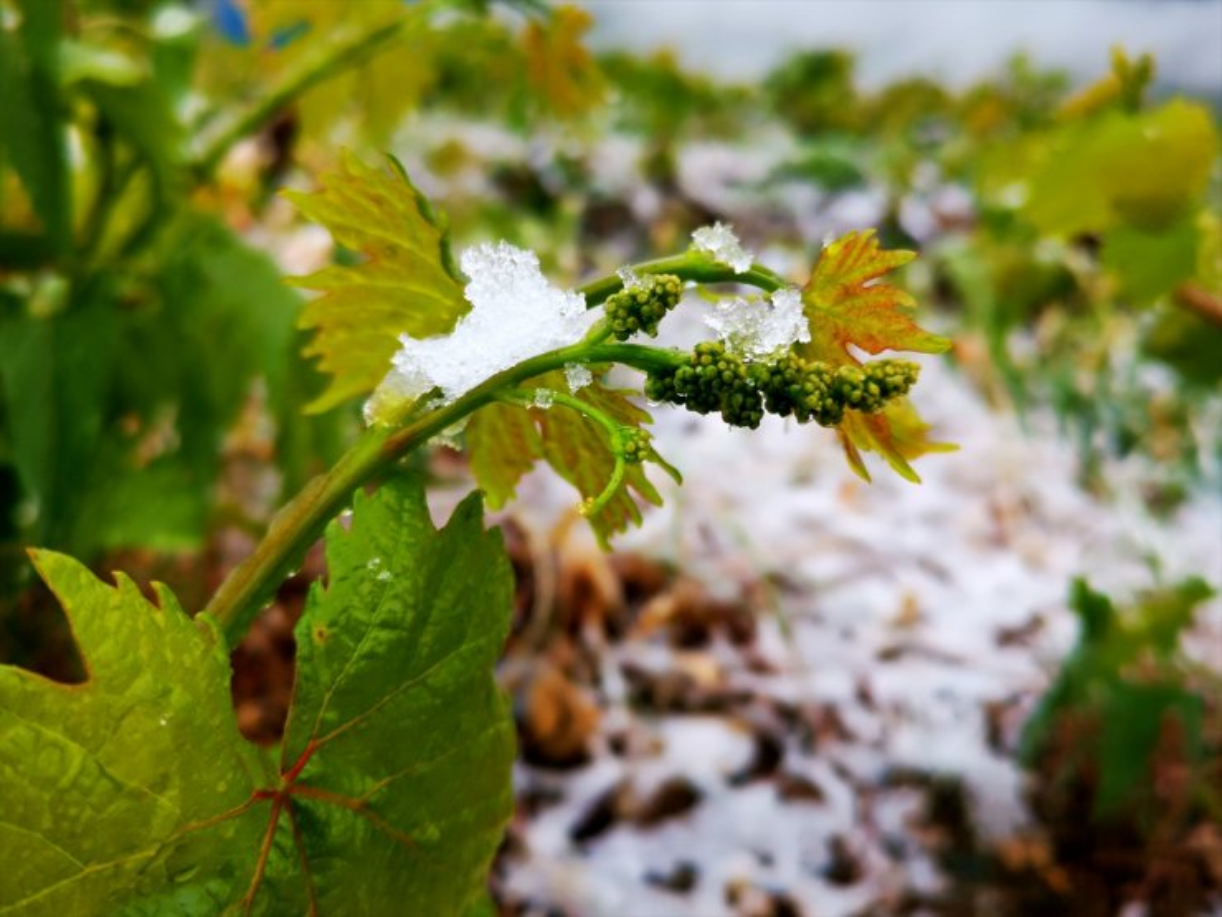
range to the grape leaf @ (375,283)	20.7 cm.
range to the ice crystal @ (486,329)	19.7 cm.
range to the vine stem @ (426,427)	19.1 cm.
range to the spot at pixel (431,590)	19.7 cm.
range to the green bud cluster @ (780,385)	17.6 cm.
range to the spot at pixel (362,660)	19.3 cm.
